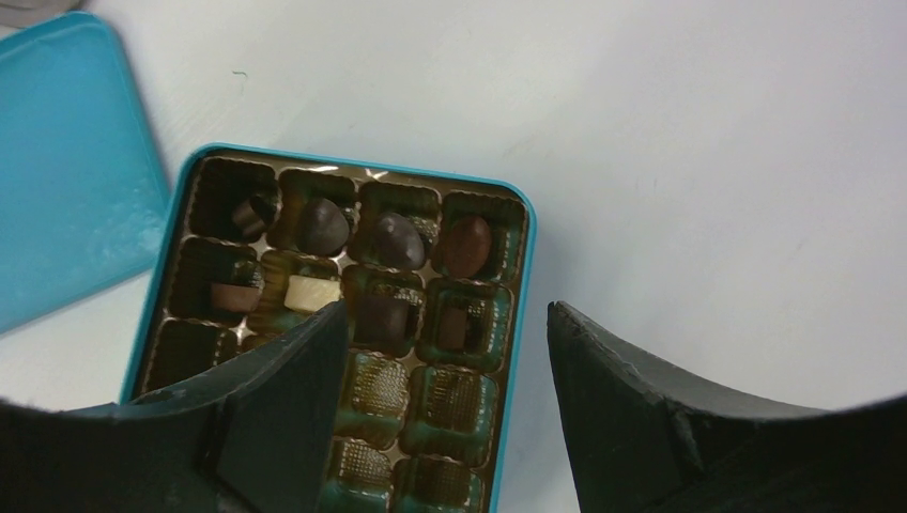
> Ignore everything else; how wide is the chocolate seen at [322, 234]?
about 2.8 centimeters
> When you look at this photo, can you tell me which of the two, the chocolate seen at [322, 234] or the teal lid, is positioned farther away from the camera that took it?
the teal lid
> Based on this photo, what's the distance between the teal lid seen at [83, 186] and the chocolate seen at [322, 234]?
about 18.0 centimeters
